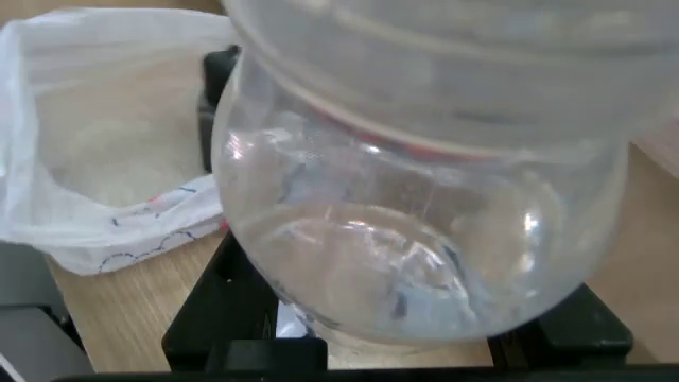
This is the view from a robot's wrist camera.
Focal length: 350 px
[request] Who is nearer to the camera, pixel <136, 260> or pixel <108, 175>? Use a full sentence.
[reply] In this photo, of pixel <136, 260> and pixel <108, 175>, the one closer to the camera is pixel <136, 260>.
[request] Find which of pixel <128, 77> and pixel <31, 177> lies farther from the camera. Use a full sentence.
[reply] Between pixel <128, 77> and pixel <31, 177>, the one lying at greater depth is pixel <128, 77>.
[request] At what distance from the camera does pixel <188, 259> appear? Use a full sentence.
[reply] The distance from the camera to pixel <188, 259> comes out to 357 millimeters.
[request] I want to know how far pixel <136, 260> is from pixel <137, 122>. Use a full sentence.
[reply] Pixel <136, 260> and pixel <137, 122> are 167 millimeters apart.
